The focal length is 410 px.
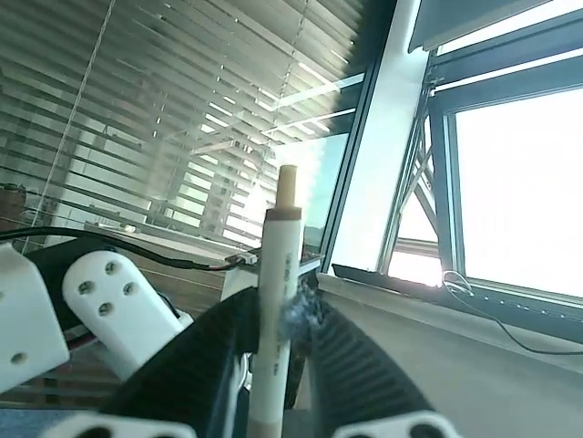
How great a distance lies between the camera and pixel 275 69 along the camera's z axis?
2.628 feet

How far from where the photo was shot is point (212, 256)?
2.413 feet

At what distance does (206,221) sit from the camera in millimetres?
737

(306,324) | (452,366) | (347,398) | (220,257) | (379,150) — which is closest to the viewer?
(347,398)

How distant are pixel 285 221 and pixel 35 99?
2.023ft

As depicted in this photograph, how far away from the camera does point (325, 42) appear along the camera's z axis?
854 mm

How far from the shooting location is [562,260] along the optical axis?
813 millimetres

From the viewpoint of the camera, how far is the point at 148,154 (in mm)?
674

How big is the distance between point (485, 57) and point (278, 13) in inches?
17.96

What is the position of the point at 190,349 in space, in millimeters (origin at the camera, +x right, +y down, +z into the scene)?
(-26, 30, 97)

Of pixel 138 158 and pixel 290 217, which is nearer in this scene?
pixel 290 217

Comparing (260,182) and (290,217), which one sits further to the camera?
(260,182)

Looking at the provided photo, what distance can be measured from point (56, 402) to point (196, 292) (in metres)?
0.25

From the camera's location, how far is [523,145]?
0.88 meters

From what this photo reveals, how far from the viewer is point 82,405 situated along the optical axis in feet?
2.02

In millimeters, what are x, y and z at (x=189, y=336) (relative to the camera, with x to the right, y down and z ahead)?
(-28, 28, 101)

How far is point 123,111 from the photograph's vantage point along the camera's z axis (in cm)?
64.9

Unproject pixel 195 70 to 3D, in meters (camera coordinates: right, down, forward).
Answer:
(-0.186, -0.257, 0.713)

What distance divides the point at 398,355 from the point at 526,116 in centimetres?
58.8

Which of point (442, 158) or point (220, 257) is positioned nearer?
point (220, 257)

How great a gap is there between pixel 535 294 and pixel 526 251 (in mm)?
90

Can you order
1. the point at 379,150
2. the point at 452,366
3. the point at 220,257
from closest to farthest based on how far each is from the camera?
the point at 452,366
the point at 220,257
the point at 379,150

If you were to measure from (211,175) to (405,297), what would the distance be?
394 mm
